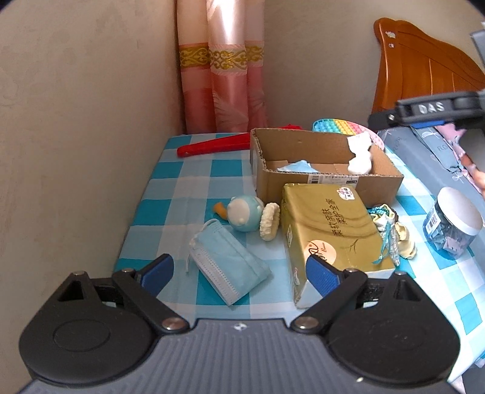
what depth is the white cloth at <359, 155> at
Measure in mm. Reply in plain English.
The distance from the camera to the white cloth at <359, 155> is 345 mm.
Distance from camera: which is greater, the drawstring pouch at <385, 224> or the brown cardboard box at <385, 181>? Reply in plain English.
Comparing how far the drawstring pouch at <385, 224> and the brown cardboard box at <385, 181> are from the camera, the farther is the brown cardboard box.
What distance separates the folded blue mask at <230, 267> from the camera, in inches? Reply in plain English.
The folded blue mask at <230, 267> has a depth from the camera of 8.6 in.
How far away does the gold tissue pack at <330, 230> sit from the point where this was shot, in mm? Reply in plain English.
Relative to the camera, the gold tissue pack at <330, 230> sits at a depth of 208 mm.
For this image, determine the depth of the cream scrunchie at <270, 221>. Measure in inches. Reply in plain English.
The depth of the cream scrunchie at <270, 221> is 10.1 in.
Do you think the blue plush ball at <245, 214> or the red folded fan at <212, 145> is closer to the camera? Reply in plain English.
When the blue plush ball at <245, 214> and the red folded fan at <212, 145> are compared by distance to the camera, the closer is the blue plush ball.
